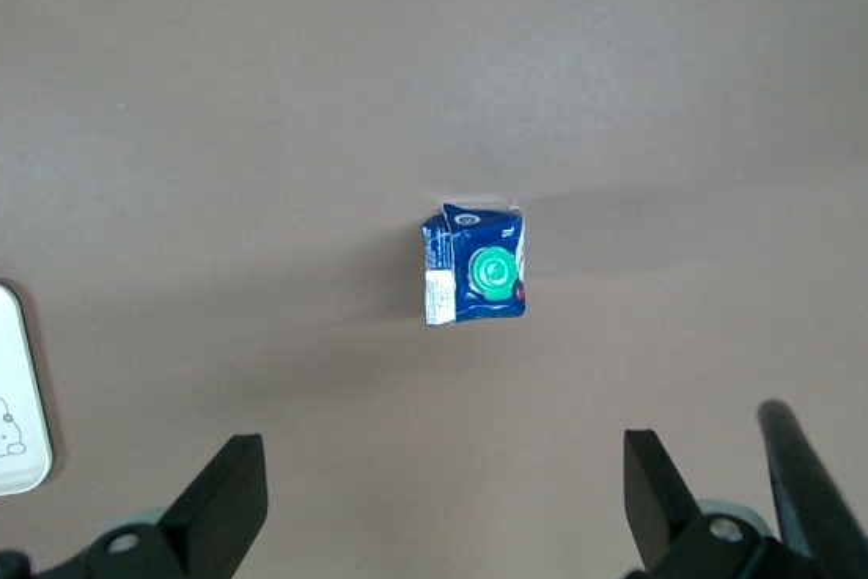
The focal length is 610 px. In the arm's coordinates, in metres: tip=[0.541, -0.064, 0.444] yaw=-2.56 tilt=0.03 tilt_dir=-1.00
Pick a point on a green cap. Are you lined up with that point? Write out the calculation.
Green cap: at (492, 271)
Spot straight below the gripper: (465, 274)
Error right in the picture ≈ 0.018 m
Error up in the picture ≈ 0.002 m
Picture right, in the arm's axes = (cos(yaw), sin(yaw)) = (cos(-2.56), sin(-2.56)) = (-0.836, -0.549)
Picture up, in the arm's axes = (-sin(yaw), cos(yaw)) = (0.549, -0.836)
Move = error right · picture right + error up · picture up = 0.018 · (-0.836, -0.549) + 0.002 · (0.549, -0.836) = (-0.014, -0.012) m
Goal = tip + move = (0.541, -0.064) + (-0.014, -0.012) = (0.527, -0.076) m
Length of the move = √((-0.014)² + (-0.012)²) = 0.018 m
Lined up (within 0.02 m)? 0.018 < 0.02, so yes
